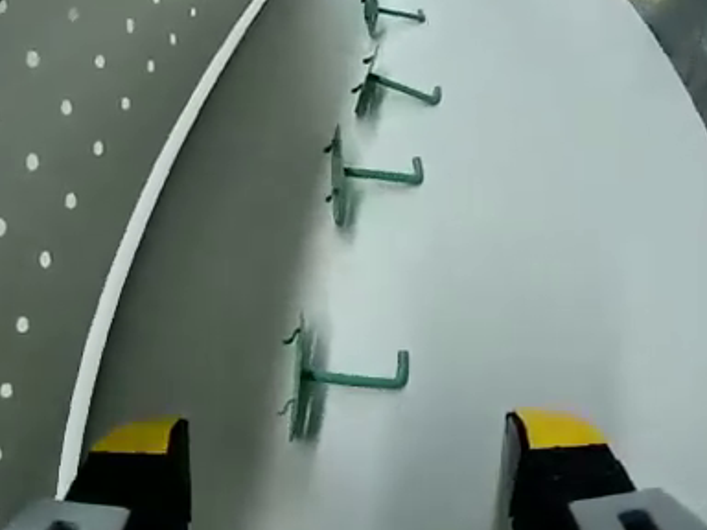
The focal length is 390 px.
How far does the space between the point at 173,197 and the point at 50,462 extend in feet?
0.47

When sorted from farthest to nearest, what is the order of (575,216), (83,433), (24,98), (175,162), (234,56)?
(234,56)
(175,162)
(575,216)
(83,433)
(24,98)

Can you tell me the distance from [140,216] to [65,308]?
0.208ft

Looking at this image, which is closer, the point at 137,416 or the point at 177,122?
the point at 137,416

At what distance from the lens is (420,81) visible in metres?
0.20

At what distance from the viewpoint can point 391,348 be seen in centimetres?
14.7

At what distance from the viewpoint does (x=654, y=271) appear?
0.495ft

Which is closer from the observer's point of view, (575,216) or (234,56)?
(575,216)

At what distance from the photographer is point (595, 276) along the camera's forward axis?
152 mm

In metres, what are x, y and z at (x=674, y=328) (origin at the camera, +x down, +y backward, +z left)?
(0.034, -0.139, -0.155)

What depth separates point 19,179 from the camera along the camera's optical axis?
0.09 metres

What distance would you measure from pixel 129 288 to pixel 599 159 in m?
0.25

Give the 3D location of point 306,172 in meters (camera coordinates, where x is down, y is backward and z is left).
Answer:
(-0.044, -0.181, 0.022)

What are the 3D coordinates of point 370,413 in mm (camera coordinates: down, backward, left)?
(55, -137, -7)

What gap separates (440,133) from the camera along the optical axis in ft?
0.61

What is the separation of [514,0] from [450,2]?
0.06 m

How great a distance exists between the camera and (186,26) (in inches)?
6.70

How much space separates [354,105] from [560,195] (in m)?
0.12

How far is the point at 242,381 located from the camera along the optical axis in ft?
0.47

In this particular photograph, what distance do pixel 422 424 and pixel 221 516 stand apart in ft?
0.28

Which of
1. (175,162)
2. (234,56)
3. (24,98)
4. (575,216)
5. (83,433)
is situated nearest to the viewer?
(24,98)

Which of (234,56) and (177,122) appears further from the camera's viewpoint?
(234,56)

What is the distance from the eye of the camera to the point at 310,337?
150 millimetres
